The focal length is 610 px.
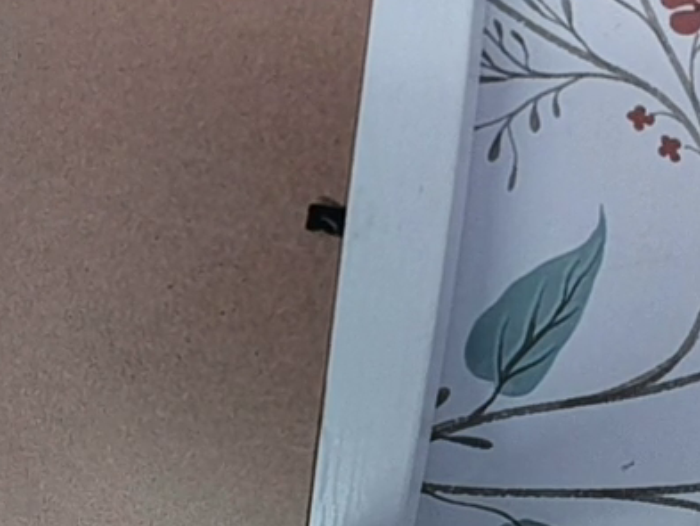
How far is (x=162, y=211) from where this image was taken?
0.106m

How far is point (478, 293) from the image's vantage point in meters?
0.097

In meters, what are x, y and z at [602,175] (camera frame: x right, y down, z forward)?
(0.040, -0.014, 0.090)

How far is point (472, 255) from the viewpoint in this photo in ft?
0.318

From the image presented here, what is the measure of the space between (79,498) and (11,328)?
0.040 m

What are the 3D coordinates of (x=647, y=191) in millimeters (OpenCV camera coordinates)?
(47, -12, 88)

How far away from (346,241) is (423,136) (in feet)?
0.067

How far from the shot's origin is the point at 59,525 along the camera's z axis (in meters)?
0.117

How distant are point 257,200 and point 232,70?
0.079ft

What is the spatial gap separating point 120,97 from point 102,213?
0.023 m

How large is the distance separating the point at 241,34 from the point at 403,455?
7.7 cm

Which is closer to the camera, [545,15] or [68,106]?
[545,15]

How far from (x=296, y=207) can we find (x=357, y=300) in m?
0.019

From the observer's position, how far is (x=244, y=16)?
10.2 cm

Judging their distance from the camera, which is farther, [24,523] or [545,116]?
[24,523]

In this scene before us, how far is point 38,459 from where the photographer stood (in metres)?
0.118

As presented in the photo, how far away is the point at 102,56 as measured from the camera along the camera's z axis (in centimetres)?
11.0

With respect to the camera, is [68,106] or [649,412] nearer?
[649,412]

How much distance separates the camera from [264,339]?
0.333 ft

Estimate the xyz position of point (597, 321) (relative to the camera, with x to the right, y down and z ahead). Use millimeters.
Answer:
(39, 9, 91)

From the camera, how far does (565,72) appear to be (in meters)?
0.091
